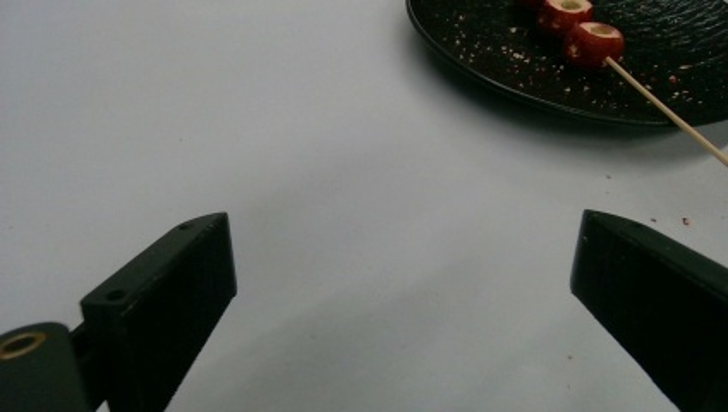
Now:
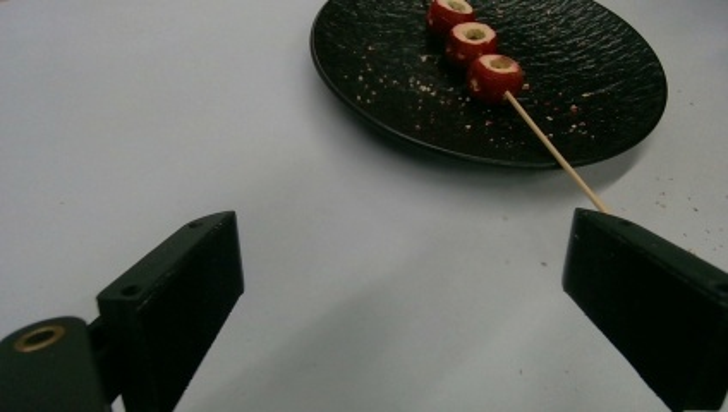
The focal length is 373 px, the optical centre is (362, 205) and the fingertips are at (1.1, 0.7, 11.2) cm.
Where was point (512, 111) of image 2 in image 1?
[611, 77]
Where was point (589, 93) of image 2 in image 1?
[687, 66]
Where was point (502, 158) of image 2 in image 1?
[610, 115]
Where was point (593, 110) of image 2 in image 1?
[694, 81]
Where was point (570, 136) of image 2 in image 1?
[675, 102]
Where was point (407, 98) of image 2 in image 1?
[503, 63]
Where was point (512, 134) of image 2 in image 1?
[613, 98]
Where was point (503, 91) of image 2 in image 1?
[604, 57]
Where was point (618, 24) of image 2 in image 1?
[714, 3]
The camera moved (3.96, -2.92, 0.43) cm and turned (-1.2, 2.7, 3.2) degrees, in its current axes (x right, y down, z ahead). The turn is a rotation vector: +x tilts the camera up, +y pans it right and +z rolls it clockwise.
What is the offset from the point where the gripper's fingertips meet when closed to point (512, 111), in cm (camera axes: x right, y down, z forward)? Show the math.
Match in image 1: (611, 77)
Lens distortion: small
With the camera's turn undone = (611, 77) rotated by (1.2, -2.7, -3.2) degrees = (581, 59)
Parallax in x = 581 − 512 = 69 px
Pixels from centre = 581 − 362 = 219 px
Depth = (focal length × move right − pixels from centre × move ahead) / parallax = (373 × 3.96 − 219 × 0.43) / 69 = (1477.08 − 94.17) / 69 = 1382.91 / 69 = 20.0 cm
Right of the camera = (x − centre x) × depth / focal length = (512 − 362) × 20.0 / 373 = 8.0 cm
Down from the camera = (y − centre y) × depth / focal length = (111 − 205) × 20.0 / 373 = -5.0 cm
Offset = (right, down, depth) − fingertips = (8.0, -5.0, 20.0) − (1.1, 0.7, 11.2) = (6.9, -5.7, 8.8) cm
Between the fingers? no
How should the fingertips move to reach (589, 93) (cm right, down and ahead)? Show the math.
Match in image 1: (687, 66)
Lens distortion: small
With the camera's turn undone = (687, 66) rotated by (1.2, -2.7, -3.2) degrees = (652, 46)
Parallax in x = 652 − 589 = 63 px
Pixels from centre = 652 − 362 = 290 px
Depth = (focal length × move right − pixels from centre × move ahead) / parallax = (373 × 3.96 − 290 × 0.43) / 63 = (1477.08 − 124.7) / 63 = 1352.38 / 63 = 21.5 cm
Right of the camera ≈ 13.2 cm
Down from the camera ≈ -6.5 cm
Offset = (right, down, depth) − fingertips = (13.2, -6.5, 21.5) − (1.1, 0.7, 11.2) = (12.1, -7.2, 10.3) cm
Between the fingers? no
